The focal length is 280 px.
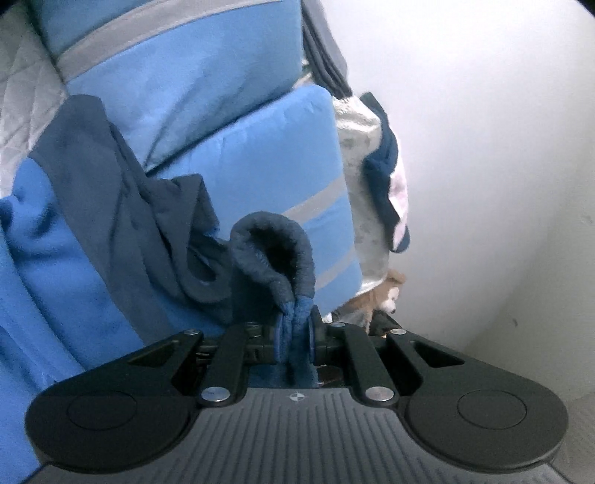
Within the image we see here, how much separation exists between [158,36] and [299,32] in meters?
0.195

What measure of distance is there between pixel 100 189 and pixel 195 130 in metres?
0.158

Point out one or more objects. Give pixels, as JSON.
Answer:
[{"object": "dark navy fleece garment", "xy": [272, 253]}]

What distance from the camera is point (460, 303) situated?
4.836ft

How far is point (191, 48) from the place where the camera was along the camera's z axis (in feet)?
0.740

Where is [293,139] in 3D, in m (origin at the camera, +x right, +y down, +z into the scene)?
(-0.004, -0.168, 0.385)

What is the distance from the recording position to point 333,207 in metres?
0.515

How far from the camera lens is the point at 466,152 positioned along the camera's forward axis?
753 millimetres

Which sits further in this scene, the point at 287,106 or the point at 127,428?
the point at 287,106

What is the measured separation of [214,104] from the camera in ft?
0.984

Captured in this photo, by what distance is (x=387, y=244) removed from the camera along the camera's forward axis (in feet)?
2.596

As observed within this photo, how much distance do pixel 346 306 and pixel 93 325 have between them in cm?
75.1

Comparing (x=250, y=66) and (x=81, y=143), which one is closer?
(x=81, y=143)

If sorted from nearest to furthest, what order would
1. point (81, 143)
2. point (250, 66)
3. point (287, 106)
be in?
point (81, 143)
point (250, 66)
point (287, 106)

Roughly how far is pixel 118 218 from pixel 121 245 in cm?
2.8

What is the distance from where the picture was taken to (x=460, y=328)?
178.4cm

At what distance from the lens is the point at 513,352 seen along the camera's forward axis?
5.668 ft

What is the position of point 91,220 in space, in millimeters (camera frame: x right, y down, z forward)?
(-183, -29, 195)
